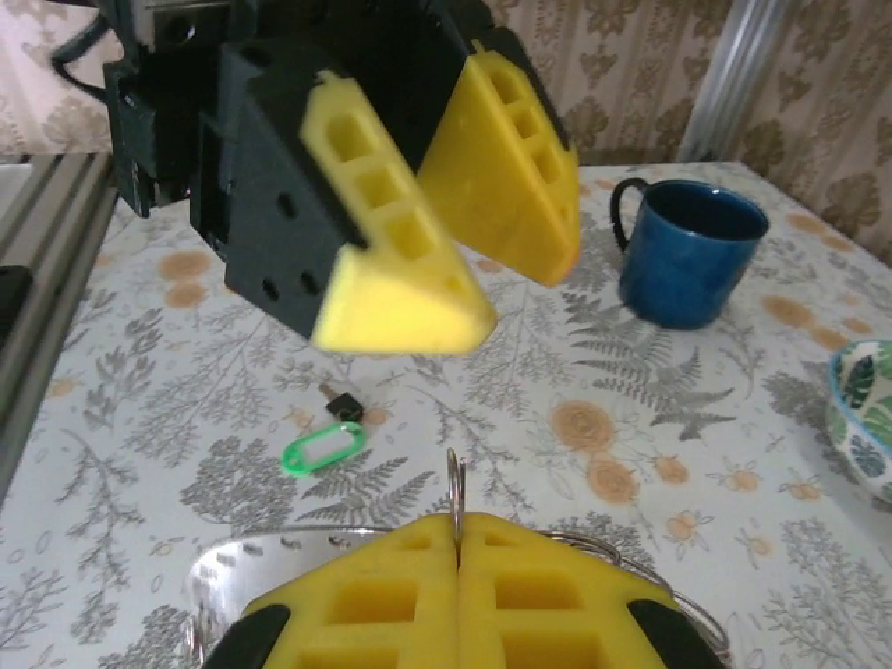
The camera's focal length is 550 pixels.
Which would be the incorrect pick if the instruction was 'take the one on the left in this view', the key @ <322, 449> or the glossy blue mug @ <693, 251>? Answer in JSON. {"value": "the glossy blue mug"}
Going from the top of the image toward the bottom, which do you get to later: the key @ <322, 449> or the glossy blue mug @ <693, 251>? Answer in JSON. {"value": "the key"}
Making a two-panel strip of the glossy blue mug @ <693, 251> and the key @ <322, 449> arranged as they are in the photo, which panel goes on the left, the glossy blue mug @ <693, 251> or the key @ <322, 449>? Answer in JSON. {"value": "the key"}
